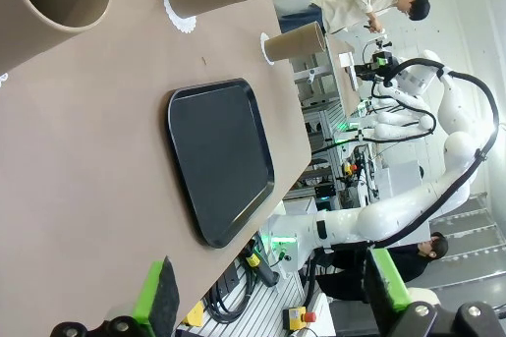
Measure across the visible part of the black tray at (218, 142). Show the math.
True size ~ 26.4 cm
Edge pixels: (203, 85), (241, 228)
Size in pixels = sqrt((241 - 203)**2 + (228 - 85)**2) = 148 px
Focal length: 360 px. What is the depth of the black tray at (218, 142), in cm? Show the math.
Depth = focal length * true size / size in pixels = 360 * 26.4 / 148 = 64.2 cm
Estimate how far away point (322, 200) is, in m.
2.801
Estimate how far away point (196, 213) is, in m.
0.512
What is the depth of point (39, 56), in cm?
31.2
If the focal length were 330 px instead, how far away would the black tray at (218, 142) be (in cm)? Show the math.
Depth = focal length * true size / size in pixels = 330 * 26.4 / 148 = 58.9 cm
